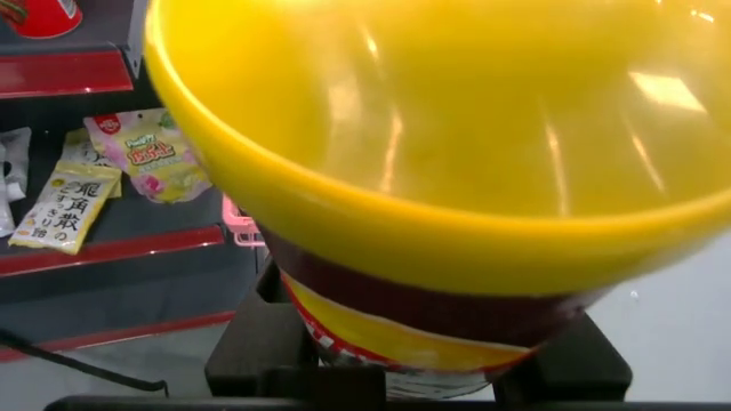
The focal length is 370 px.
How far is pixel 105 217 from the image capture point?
2.482 ft

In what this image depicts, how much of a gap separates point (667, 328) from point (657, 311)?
0.06 metres

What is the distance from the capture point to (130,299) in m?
1.06

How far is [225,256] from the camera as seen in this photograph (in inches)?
44.90

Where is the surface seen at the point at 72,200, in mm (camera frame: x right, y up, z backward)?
(-574, 12, -743)

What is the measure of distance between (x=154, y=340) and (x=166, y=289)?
0.16 metres

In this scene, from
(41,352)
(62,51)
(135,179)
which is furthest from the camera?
(41,352)

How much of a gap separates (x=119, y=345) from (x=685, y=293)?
74.76 inches

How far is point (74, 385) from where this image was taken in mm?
1025

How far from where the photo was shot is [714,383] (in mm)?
1210

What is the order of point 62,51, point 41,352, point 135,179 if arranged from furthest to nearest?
point 41,352
point 135,179
point 62,51

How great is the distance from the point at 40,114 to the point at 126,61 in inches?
22.50

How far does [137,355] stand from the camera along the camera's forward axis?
107.5 cm

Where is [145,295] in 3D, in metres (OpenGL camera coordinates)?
(-0.619, -0.253, -1.072)

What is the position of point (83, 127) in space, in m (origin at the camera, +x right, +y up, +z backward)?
(-0.624, 0.177, -0.841)

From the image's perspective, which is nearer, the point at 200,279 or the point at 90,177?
the point at 90,177

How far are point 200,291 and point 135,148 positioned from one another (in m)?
0.55

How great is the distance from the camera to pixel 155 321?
104.5 centimetres

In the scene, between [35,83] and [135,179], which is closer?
[35,83]

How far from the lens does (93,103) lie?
79.9 cm

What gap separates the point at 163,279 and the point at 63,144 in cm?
44.6

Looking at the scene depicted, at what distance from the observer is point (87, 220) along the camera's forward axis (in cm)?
72.4

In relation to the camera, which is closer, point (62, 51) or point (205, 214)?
point (62, 51)
